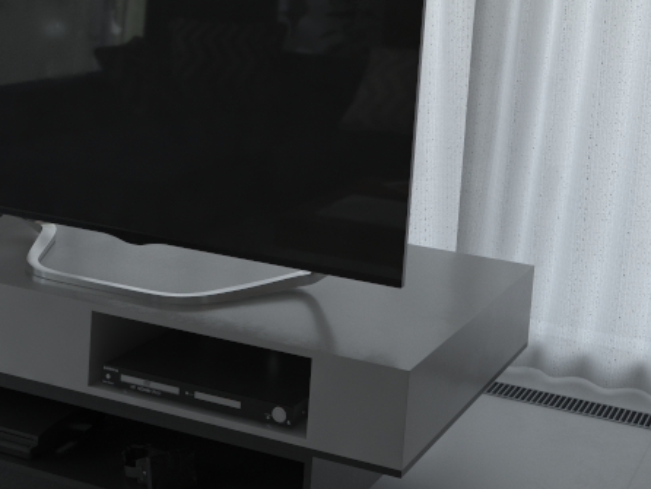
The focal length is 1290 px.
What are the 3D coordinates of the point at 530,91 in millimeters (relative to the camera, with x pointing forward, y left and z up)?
(3731, -598, 445)

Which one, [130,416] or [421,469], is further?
[421,469]

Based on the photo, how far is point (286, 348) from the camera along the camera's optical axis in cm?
246

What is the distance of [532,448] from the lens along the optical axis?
3.38 m

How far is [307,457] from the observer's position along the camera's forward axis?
98.0 inches

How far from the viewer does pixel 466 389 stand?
274cm

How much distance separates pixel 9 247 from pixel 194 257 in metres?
0.42

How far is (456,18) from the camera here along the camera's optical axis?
380 cm

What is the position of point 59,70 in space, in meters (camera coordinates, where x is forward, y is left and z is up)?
(2.80, 0.58, 0.38)

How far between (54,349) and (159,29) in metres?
0.69

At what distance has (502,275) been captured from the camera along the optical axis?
304 cm

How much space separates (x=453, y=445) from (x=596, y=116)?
39.8 inches

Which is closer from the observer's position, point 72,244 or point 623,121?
point 72,244

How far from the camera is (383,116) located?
251cm

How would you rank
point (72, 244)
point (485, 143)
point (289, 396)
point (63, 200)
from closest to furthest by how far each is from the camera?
point (289, 396) → point (63, 200) → point (72, 244) → point (485, 143)

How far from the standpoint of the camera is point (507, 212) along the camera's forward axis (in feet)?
12.5

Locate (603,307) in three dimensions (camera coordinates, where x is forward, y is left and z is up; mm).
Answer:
(3788, -805, -178)

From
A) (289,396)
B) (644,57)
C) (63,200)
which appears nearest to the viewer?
(289,396)

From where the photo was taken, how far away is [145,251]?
3.03m

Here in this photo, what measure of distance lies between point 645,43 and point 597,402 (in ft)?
3.35

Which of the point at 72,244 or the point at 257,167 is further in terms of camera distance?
the point at 72,244

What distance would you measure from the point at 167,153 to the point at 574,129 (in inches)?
58.1

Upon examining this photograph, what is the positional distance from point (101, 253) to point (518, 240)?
4.59 feet
